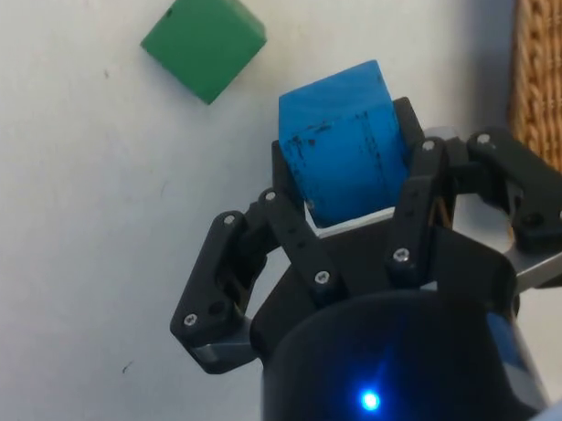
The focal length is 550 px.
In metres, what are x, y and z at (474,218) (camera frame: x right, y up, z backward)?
(0.145, -0.006, -0.419)

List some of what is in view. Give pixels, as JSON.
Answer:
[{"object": "blue cube", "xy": [345, 154]}]

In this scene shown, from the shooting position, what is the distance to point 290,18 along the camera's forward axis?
350 mm

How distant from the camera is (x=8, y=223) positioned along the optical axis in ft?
1.332

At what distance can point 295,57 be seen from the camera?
36.1 centimetres

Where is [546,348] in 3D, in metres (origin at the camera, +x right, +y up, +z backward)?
(0.229, -0.119, -0.480)

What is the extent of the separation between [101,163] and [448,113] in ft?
0.788

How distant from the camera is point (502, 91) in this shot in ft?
1.236

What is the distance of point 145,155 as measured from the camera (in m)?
0.387

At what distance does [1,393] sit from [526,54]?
0.478 metres

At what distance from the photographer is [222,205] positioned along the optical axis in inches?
16.01

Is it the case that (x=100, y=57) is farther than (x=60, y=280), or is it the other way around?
(x=60, y=280)

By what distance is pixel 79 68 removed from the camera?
35.7cm

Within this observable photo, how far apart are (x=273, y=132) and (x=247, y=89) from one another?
0.035 meters

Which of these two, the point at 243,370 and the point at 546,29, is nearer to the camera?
the point at 546,29

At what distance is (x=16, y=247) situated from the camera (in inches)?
16.36

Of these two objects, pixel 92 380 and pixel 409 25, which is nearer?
pixel 409 25

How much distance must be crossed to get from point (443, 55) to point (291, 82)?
0.328 feet
